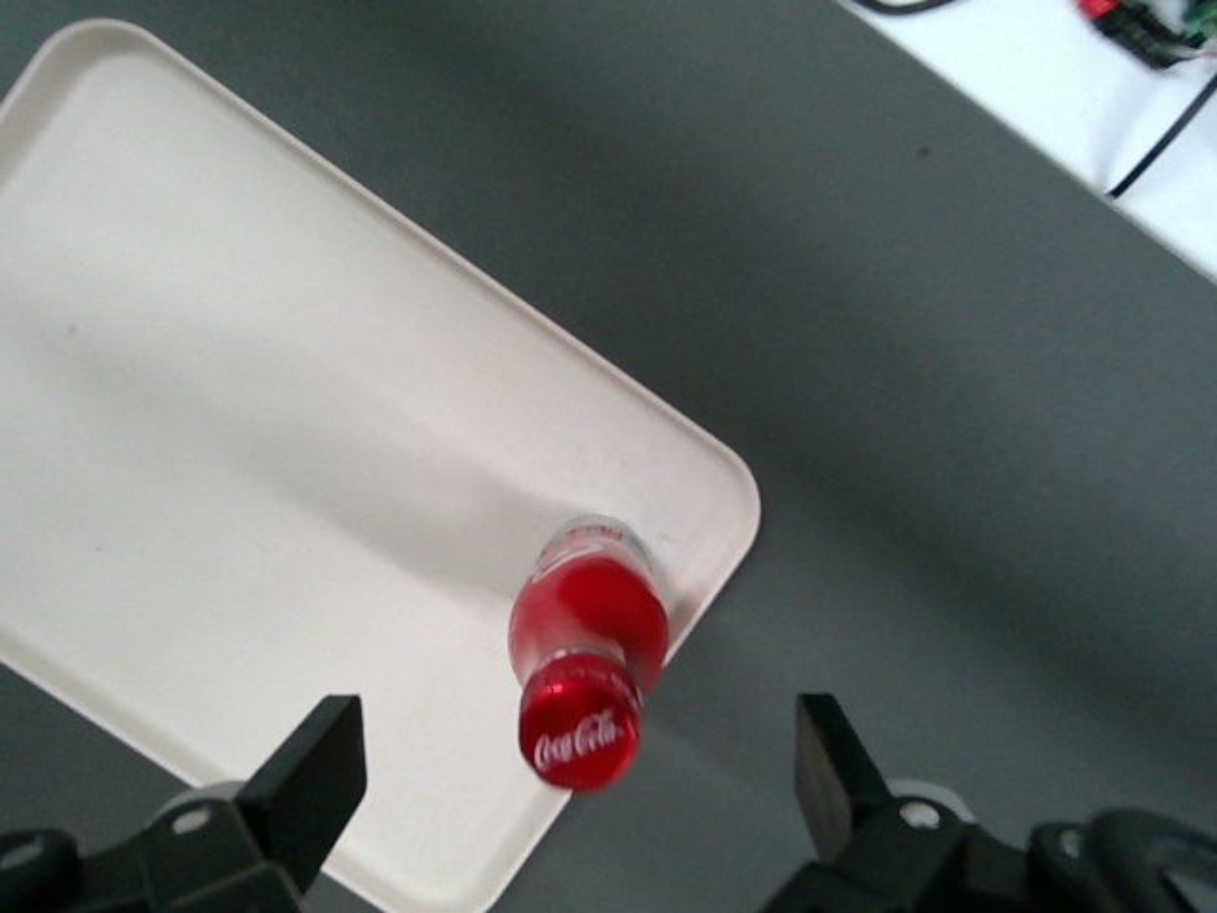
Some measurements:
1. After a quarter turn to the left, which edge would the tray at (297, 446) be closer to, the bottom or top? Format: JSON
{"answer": "bottom"}
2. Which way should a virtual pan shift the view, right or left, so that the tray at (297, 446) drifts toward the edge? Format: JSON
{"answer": "right"}
